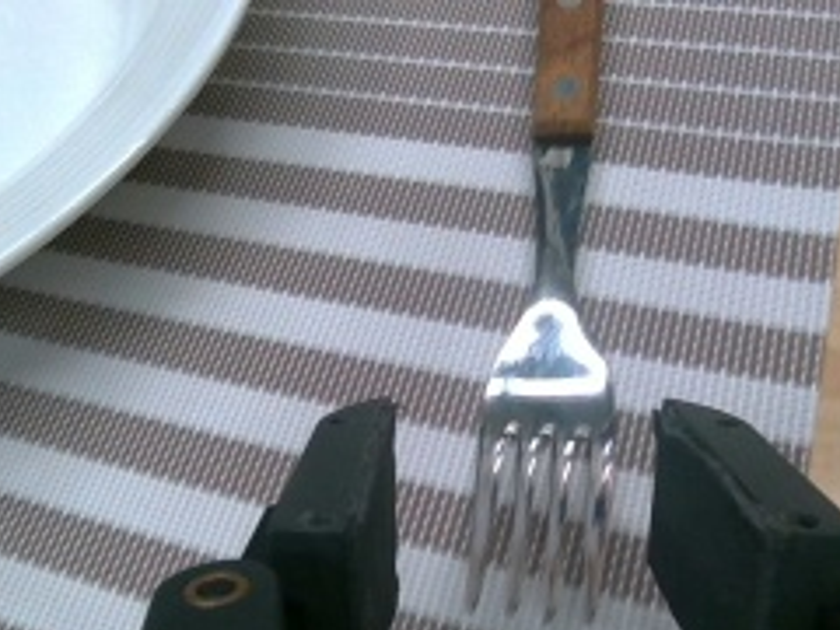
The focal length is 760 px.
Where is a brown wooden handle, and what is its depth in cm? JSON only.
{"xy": [568, 78], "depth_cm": 16.7}
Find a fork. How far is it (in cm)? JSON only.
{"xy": [547, 418], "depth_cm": 13.9}
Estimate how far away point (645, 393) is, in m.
0.14
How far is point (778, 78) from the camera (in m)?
0.17
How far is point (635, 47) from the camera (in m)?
0.18
